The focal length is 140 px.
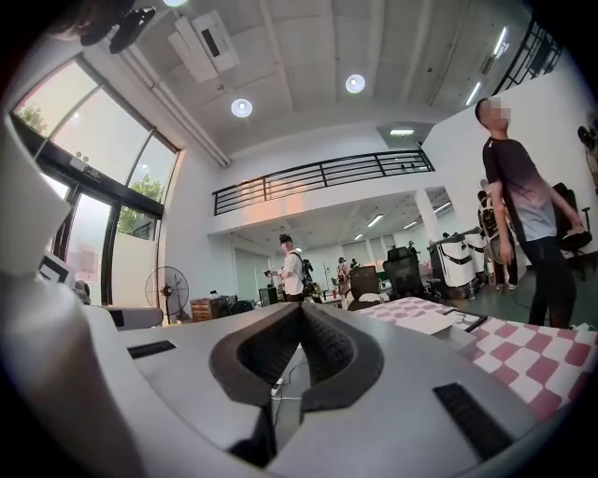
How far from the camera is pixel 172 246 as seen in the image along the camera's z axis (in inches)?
86.77

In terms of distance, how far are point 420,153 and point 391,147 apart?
1.563 meters

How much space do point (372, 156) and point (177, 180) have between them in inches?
185.00

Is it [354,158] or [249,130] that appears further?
[249,130]

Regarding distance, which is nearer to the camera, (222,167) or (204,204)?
(204,204)

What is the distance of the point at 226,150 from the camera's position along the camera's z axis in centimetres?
386.3

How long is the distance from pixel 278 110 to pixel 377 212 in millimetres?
4484

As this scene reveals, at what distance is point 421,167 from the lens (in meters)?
2.921

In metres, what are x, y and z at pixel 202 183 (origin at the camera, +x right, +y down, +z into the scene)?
(-2.678, -1.369, 3.261)

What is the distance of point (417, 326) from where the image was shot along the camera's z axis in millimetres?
377

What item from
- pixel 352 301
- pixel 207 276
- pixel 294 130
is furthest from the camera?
pixel 294 130

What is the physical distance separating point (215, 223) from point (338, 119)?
4490mm

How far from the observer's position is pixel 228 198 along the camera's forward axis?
11.856 ft

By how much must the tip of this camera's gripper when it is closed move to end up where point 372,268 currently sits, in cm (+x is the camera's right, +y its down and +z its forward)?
(117.8, 51.6, 205.6)

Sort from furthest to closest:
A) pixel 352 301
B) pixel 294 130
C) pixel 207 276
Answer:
pixel 294 130, pixel 207 276, pixel 352 301

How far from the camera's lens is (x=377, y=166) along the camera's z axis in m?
3.094

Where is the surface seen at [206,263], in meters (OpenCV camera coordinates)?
(-2.293, 0.725, 3.038)

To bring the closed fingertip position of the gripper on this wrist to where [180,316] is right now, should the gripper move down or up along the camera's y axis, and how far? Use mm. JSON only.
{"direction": "down", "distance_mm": 1421}

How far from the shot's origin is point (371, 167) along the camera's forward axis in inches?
122.58

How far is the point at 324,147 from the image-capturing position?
11.408 feet

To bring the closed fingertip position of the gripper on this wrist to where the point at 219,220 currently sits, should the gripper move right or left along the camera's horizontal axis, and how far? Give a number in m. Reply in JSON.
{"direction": "left", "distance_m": 2.071}

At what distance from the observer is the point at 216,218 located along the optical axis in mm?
3315

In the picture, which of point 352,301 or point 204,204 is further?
point 204,204

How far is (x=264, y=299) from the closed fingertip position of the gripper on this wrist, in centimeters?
463.8

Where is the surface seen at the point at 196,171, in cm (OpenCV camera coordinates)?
(-276.7, -166.0, 307.0)

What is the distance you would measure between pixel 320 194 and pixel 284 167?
137.3cm

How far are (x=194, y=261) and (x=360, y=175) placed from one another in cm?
431.3
